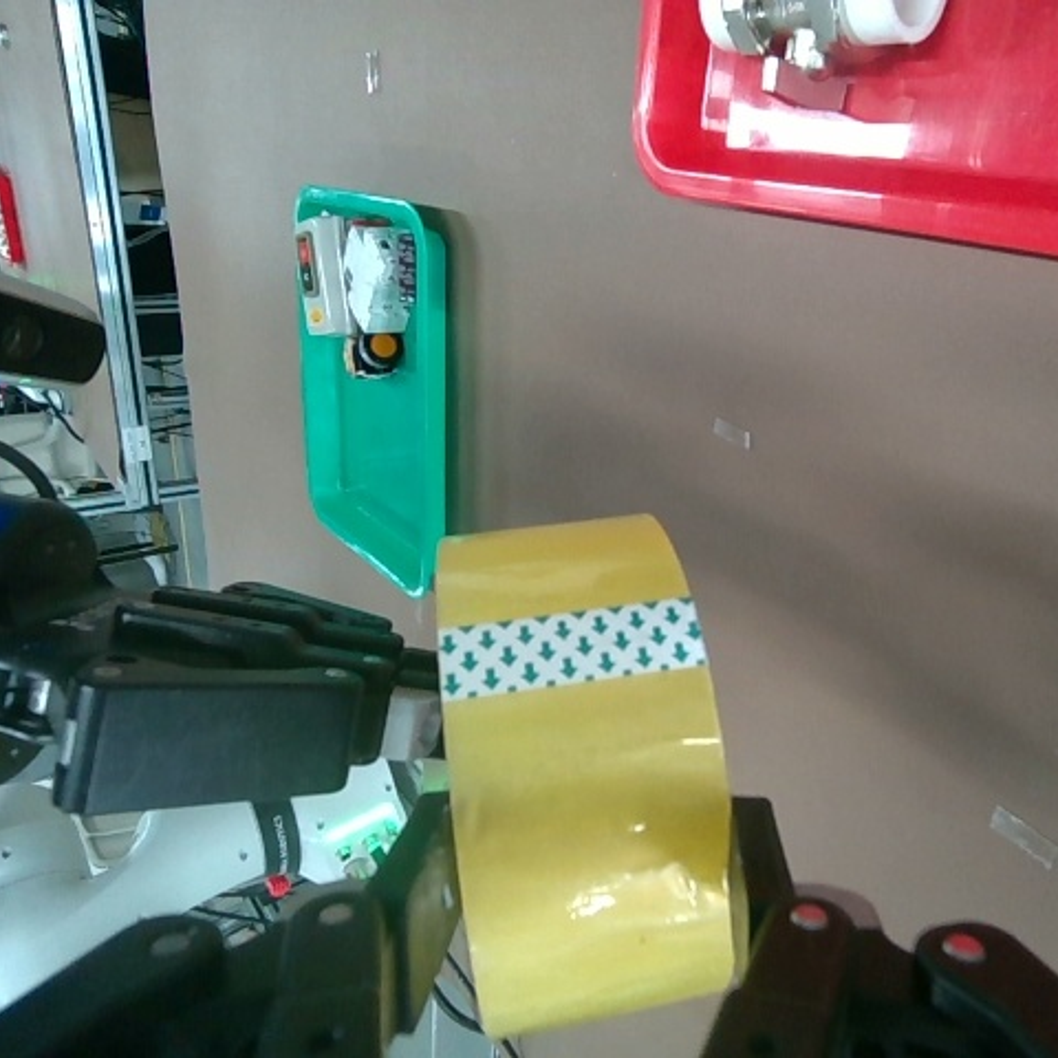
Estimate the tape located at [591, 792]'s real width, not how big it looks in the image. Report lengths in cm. 5.4 centimeters.
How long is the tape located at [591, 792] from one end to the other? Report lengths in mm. 104 millimeters.
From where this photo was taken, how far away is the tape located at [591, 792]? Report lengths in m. 0.170 meters.
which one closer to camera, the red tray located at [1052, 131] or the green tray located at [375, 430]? The red tray.
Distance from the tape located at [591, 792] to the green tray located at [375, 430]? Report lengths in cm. 71.8 centimeters.
